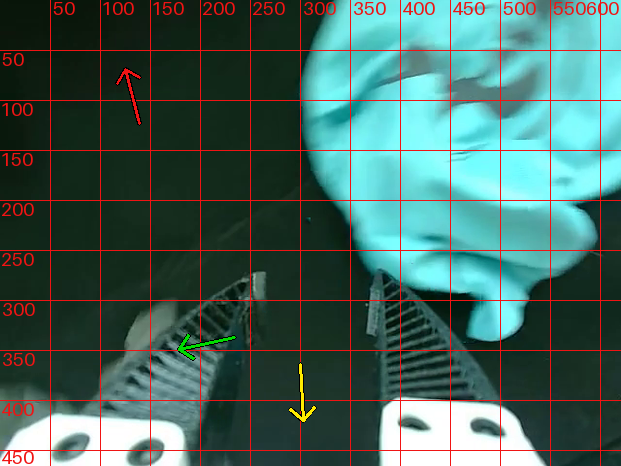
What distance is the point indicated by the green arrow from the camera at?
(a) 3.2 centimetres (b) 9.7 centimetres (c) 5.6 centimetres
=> (b)
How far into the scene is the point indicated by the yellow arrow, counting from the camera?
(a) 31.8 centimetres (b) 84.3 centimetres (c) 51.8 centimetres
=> (a)
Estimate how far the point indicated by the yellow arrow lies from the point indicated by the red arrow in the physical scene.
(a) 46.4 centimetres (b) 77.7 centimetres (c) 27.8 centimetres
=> (c)
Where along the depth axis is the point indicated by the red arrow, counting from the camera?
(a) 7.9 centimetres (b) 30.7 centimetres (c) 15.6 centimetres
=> (b)
